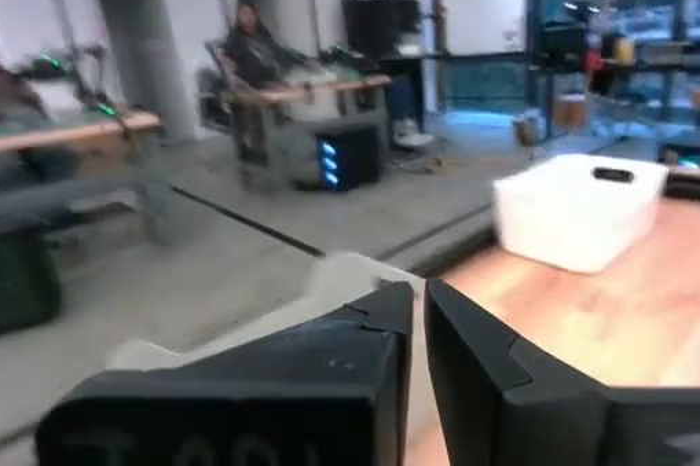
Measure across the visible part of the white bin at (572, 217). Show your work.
Physical span ≈ 19.7 cm
Edge pixels: (495, 202), (652, 222)
Apparent span = √((652 − 495)² + (222 − 202)²) = 158 px
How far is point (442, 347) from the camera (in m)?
0.084
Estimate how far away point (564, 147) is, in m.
3.721
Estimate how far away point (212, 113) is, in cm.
410.1
